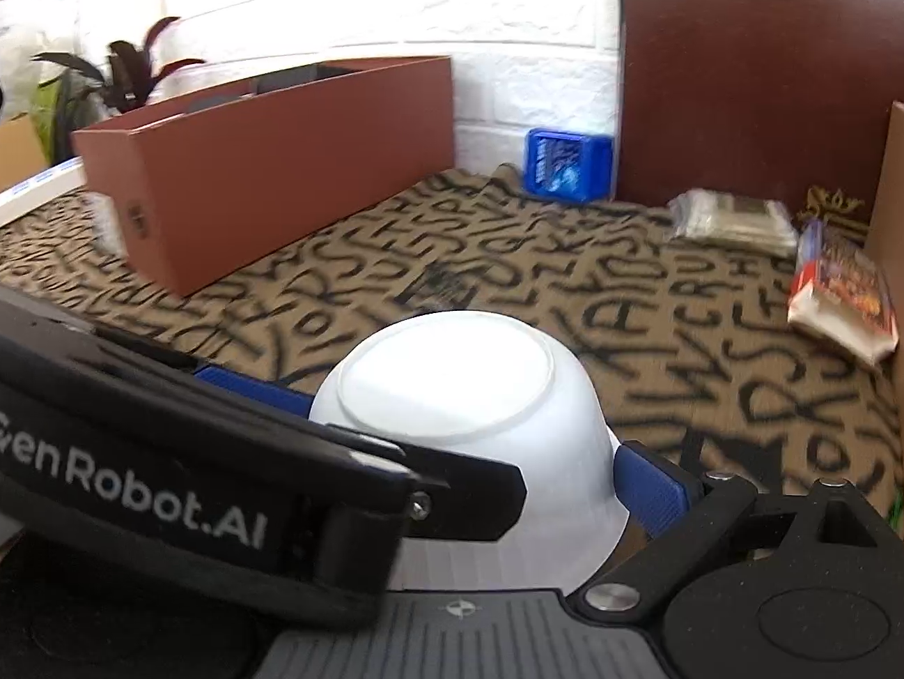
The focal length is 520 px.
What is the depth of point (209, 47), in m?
0.574
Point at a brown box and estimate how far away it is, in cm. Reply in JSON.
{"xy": [216, 176], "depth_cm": 27.9}
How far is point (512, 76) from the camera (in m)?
0.419
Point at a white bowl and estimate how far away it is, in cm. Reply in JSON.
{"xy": [460, 380], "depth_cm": 13.2}
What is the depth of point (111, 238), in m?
0.346
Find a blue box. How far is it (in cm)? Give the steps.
Position in the image: (564, 166)
Opposite edges: (564, 200), (571, 132)
Apparent size = sqrt((571 - 564)**2 + (200 - 132)**2) = 68 px
Physical size ~ 5.3 cm
Distance from the camera = focal length * physical size / apparent size = 520 * 5.3 / 68 = 40.5 cm
